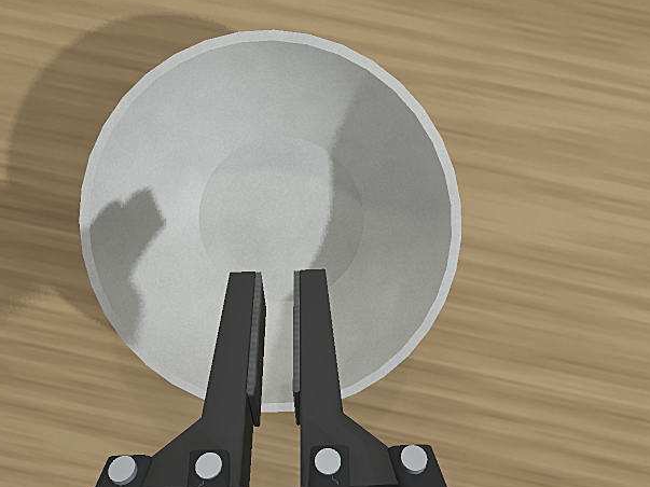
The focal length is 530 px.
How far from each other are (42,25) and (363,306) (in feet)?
0.524

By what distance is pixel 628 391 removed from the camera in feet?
0.684

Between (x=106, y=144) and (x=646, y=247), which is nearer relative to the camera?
(x=106, y=144)

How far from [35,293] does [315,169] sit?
123 millimetres

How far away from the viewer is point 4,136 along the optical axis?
20.2 cm

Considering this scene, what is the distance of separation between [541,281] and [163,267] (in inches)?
5.62

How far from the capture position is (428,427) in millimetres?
212

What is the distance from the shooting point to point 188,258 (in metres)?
0.197

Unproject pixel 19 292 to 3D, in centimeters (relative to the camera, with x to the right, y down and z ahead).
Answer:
(-12.2, 2.0, 20.9)

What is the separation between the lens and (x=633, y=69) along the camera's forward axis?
19.4cm

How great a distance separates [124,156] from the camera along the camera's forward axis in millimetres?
170

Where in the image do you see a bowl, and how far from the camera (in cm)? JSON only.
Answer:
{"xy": [273, 202], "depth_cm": 19.9}

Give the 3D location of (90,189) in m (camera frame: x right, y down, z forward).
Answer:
(-0.073, -0.017, 0.162)

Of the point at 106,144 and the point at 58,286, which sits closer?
the point at 106,144

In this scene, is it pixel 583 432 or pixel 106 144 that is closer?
pixel 106 144

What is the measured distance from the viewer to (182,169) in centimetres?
19.0

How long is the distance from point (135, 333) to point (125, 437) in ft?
0.234

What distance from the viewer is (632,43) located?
0.193 metres
